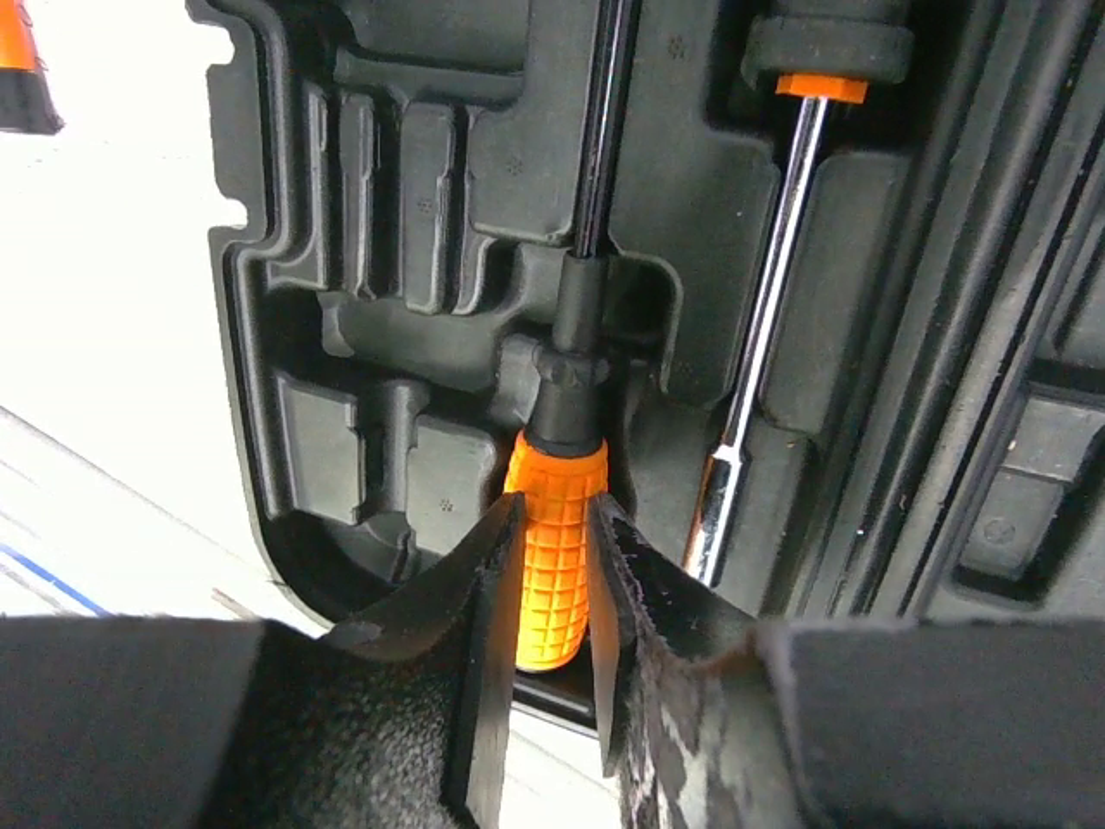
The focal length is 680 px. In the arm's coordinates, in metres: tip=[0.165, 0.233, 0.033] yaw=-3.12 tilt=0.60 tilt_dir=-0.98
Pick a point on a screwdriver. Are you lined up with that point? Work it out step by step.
Screwdriver: at (558, 461)
Where the gripper would land if it went straight down: (555, 506)
Offset right in the image ~ 0.001 m
Offset up in the image ~ 0.012 m
Image right, in the arm's axes = (cos(yaw), sin(yaw)) = (cos(-3.12), sin(-3.12)) = (-1.000, -0.022)
Image up, in the arm's axes = (-sin(yaw), cos(yaw)) = (0.022, -1.000)
Move = offset right * image right + offset up * image up = 0.001 * (-1.000, -0.022) + 0.012 * (0.022, -1.000) = (-0.001, -0.012) m
Target = tip + move = (0.165, 0.233) + (-0.001, -0.012) = (0.164, 0.221) m
Distance to move = sqrt((-0.001)**2 + (-0.012)**2) = 0.012 m
Lined up (within 0.02 m)? 0.012 < 0.02, so yes
